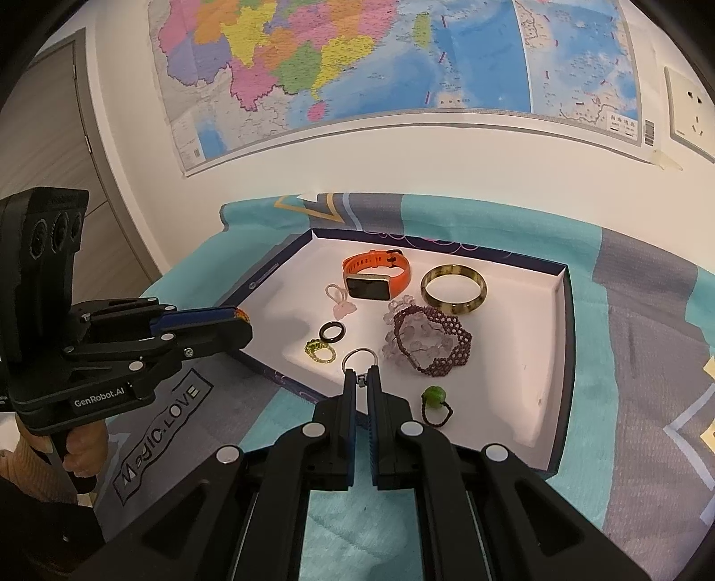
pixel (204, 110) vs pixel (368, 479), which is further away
pixel (204, 110)

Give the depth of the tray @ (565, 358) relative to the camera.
147mm

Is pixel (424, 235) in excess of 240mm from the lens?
yes

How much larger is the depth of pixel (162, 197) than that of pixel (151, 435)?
561mm

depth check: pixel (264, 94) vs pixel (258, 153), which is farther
pixel (258, 153)

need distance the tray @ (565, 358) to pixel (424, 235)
238mm

